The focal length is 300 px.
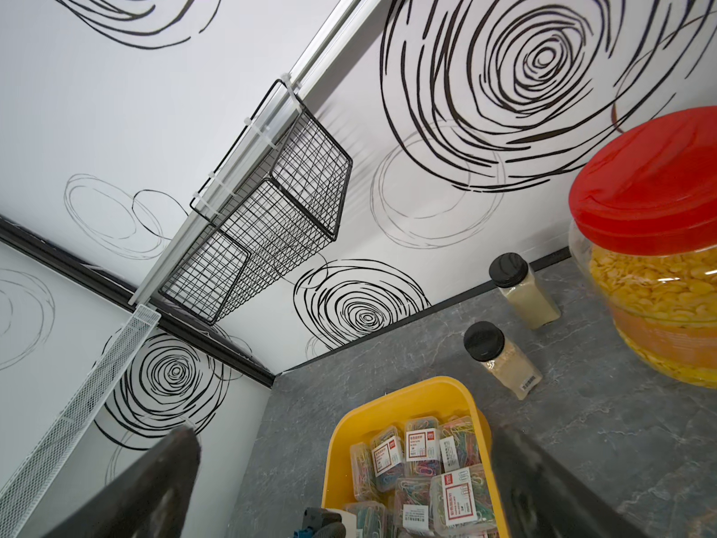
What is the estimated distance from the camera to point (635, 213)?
0.208 m

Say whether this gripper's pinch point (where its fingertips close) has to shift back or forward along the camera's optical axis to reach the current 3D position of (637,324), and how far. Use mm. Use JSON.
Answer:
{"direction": "forward", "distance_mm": 176}

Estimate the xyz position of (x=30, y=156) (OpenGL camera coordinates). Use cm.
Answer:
(-58.3, 18.6, -50.4)

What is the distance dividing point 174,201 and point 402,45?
0.452 m

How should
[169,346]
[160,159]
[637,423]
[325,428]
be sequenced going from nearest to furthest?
1. [637,423]
2. [160,159]
3. [325,428]
4. [169,346]

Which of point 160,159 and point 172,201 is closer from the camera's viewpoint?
point 160,159

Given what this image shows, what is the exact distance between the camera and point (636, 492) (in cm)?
28.1

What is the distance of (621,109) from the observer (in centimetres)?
36.1

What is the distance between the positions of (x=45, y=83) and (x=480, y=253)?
709mm

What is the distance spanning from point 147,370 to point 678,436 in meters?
0.920

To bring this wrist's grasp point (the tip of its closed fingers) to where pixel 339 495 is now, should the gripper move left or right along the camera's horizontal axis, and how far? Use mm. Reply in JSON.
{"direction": "left", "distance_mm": 25}

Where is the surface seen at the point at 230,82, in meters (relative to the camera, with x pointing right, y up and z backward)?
(-0.168, 0.226, -0.383)

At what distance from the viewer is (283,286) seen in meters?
0.671

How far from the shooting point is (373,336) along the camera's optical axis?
701 millimetres

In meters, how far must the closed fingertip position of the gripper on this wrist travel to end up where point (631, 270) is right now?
0.270

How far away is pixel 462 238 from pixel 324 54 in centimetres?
32.8

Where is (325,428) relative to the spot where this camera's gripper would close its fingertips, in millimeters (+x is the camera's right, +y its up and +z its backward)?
(-65, -253, -515)

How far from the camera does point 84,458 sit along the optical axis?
1.911 feet

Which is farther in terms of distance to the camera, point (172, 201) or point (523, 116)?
point (172, 201)

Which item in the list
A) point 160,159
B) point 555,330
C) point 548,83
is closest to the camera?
point 548,83

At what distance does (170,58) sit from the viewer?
1.226ft

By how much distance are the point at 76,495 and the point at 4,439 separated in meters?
0.159

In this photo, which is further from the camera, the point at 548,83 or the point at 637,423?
the point at 548,83

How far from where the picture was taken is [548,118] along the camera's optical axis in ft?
1.236

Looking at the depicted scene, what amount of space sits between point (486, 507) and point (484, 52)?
1.462 feet

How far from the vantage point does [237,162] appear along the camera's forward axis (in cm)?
41.9

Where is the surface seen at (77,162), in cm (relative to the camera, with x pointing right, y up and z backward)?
(-49.3, 17.3, -50.1)
